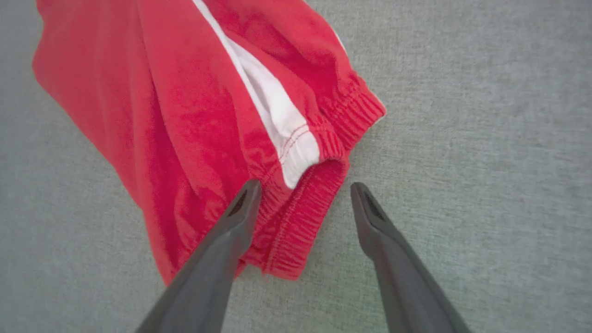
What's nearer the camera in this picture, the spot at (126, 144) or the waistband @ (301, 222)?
The waistband @ (301, 222).

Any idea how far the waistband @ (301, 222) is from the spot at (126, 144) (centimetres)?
11.9 cm.

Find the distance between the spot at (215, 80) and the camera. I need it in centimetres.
12.1 cm.

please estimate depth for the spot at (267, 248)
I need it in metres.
0.117 m.

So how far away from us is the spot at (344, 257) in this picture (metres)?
0.114 m.

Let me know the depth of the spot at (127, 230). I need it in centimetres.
15.1 cm.

